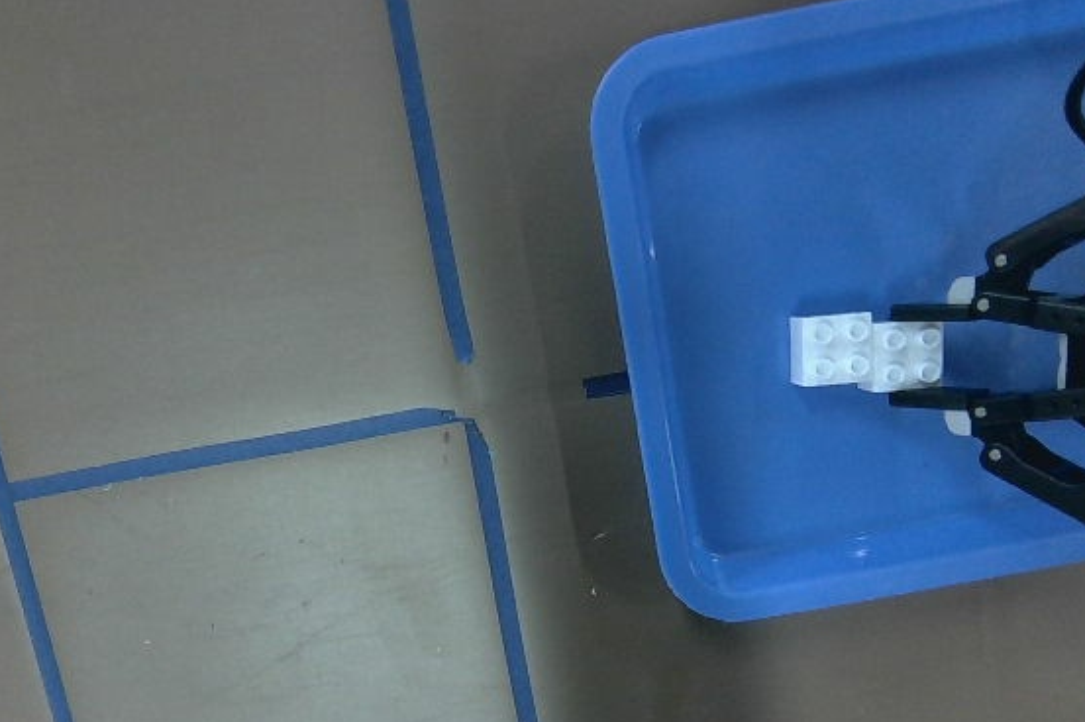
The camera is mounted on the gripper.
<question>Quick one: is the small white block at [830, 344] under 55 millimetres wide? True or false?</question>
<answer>True</answer>
